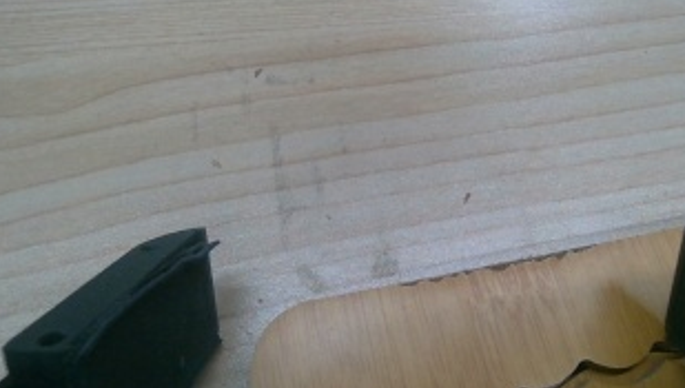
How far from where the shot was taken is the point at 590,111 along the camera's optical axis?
0.412 ft

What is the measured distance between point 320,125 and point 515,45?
62mm

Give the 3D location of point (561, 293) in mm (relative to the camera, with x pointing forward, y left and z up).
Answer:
(94, -45, -21)

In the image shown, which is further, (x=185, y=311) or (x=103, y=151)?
(x=103, y=151)

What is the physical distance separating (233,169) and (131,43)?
0.049 m

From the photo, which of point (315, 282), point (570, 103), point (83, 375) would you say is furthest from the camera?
point (570, 103)

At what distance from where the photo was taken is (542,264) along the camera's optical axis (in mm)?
97

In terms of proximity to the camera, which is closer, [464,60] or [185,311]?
[185,311]

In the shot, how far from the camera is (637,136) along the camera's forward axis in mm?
122

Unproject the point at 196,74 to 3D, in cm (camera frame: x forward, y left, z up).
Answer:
(13.1, 3.7, 3.1)

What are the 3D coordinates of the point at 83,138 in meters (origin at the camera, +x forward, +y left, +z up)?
(0.122, 0.061, 0.013)

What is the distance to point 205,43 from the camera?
13.5 centimetres

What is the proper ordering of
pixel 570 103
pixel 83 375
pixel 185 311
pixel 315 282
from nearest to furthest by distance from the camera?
1. pixel 83 375
2. pixel 185 311
3. pixel 315 282
4. pixel 570 103

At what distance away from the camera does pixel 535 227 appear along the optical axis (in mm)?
110

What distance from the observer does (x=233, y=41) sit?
136 millimetres

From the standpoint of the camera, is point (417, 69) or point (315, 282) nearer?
point (315, 282)

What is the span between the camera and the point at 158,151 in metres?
0.120

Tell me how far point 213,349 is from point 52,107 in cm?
7.5

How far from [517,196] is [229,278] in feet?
0.229

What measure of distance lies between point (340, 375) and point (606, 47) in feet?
0.392

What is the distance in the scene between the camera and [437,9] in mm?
142

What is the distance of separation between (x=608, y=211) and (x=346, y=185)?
6.4 centimetres

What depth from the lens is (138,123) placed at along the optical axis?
0.406 feet
